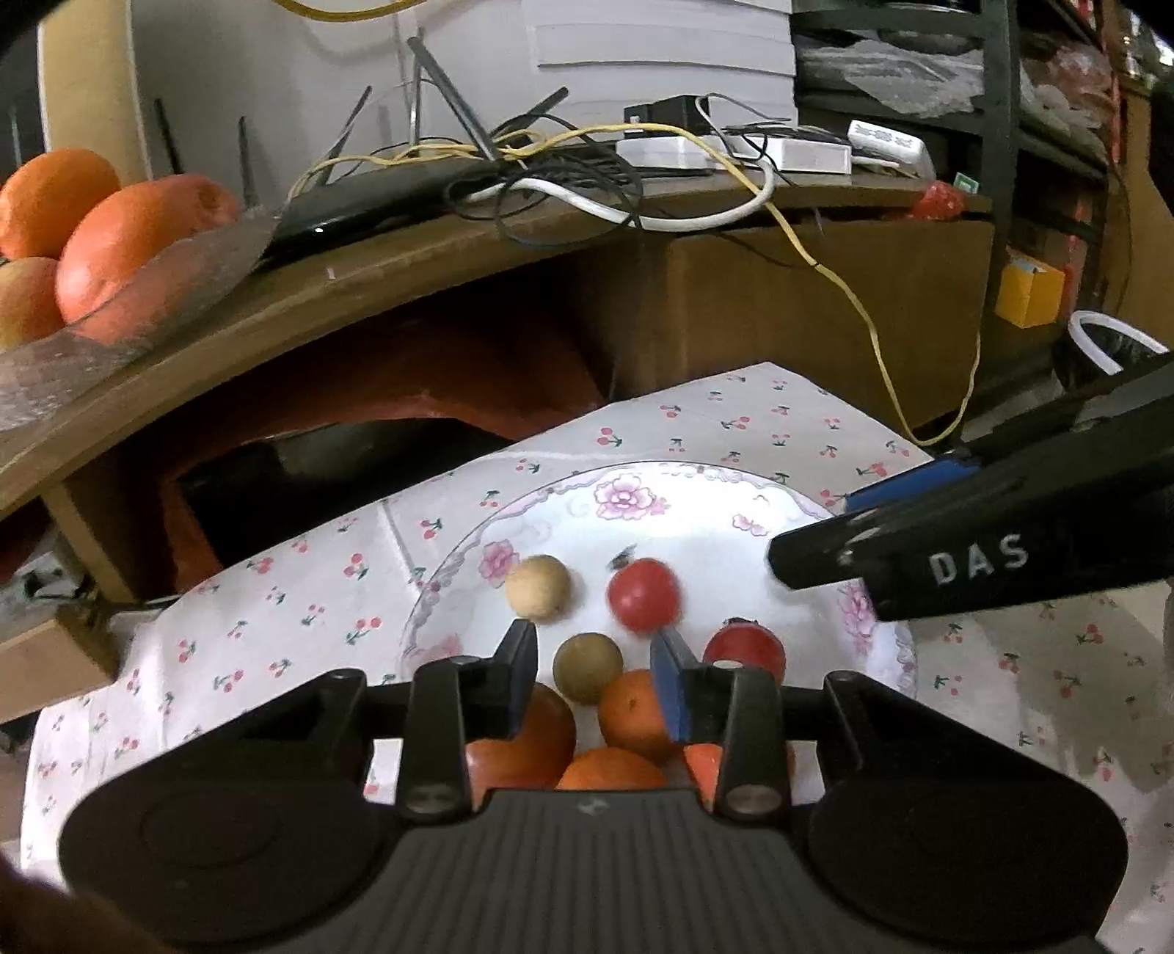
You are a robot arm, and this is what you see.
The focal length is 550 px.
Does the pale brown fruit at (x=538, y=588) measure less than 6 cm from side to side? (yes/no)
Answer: Yes.
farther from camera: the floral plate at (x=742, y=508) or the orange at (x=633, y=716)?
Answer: The floral plate is more distant.
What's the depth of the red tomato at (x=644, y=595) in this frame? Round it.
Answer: Around 8 in.
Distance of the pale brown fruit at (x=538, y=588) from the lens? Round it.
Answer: 8 in or so.
